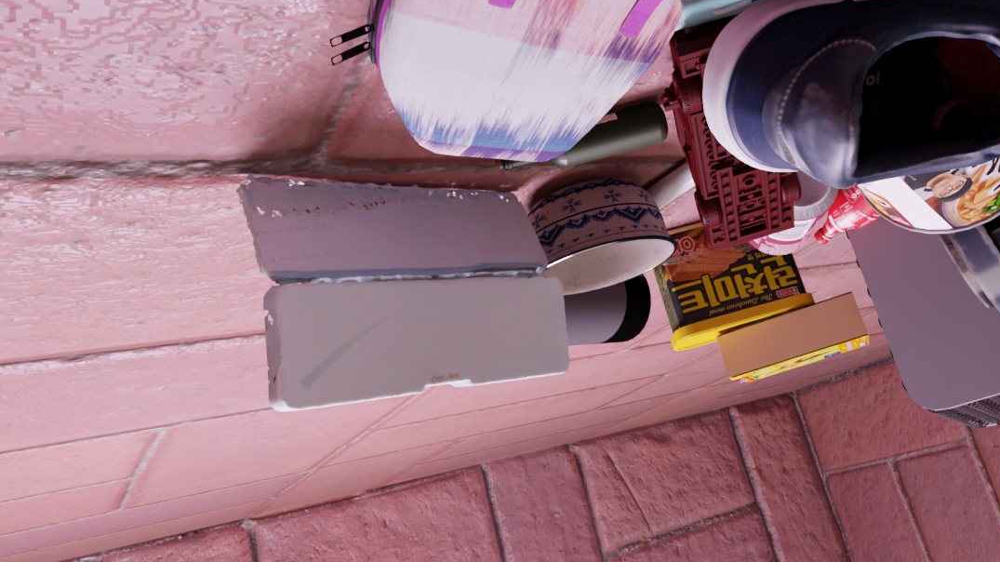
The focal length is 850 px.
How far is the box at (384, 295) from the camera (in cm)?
50.6
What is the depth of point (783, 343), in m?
0.773
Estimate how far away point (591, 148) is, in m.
0.505
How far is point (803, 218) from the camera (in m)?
0.657
